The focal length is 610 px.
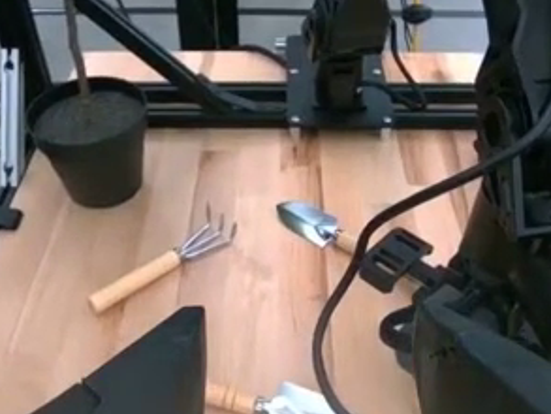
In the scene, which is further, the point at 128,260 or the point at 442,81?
the point at 442,81

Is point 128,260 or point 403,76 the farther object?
point 403,76

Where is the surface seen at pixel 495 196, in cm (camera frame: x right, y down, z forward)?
(11.6, -0.5, 32.4)

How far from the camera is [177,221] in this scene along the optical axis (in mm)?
628

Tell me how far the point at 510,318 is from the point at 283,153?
0.387 meters

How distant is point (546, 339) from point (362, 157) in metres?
0.414

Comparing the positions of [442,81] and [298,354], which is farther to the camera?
[442,81]

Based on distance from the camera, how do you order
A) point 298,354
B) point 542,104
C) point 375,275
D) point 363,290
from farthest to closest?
point 363,290 > point 298,354 > point 375,275 > point 542,104

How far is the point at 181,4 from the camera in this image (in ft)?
3.918

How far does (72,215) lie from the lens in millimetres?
633

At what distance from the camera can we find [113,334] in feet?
1.722

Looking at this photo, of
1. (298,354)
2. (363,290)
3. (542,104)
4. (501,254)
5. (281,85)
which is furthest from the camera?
(281,85)

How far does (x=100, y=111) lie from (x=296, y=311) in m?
0.280

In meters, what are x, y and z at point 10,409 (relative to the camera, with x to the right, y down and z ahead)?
(-0.211, 0.161, 0.471)

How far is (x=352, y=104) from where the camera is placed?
0.728 metres

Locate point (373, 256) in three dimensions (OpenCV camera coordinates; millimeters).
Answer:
(74, 38, 462)

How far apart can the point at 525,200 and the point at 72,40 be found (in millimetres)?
419

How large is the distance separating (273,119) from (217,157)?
8.7 centimetres

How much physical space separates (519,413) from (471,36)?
9.482ft

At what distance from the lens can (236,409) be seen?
0.464 metres

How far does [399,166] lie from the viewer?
694 millimetres

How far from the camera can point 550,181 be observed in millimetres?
315

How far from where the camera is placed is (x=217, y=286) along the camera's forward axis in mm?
563
